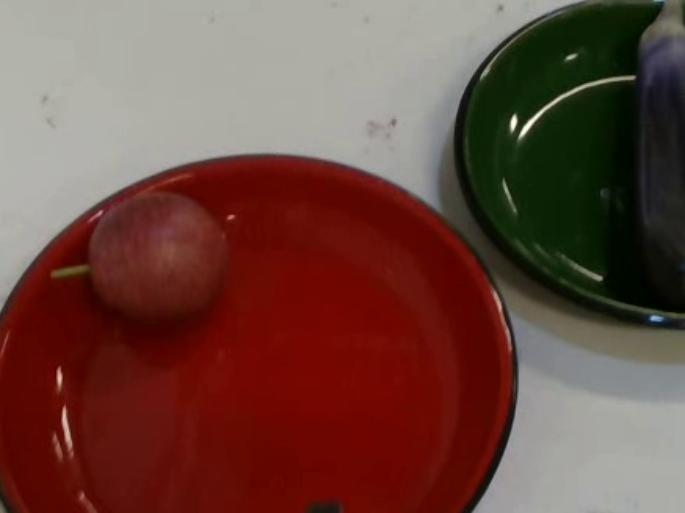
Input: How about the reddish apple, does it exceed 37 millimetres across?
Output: Yes.
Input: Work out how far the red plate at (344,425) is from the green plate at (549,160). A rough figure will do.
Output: 200 millimetres.
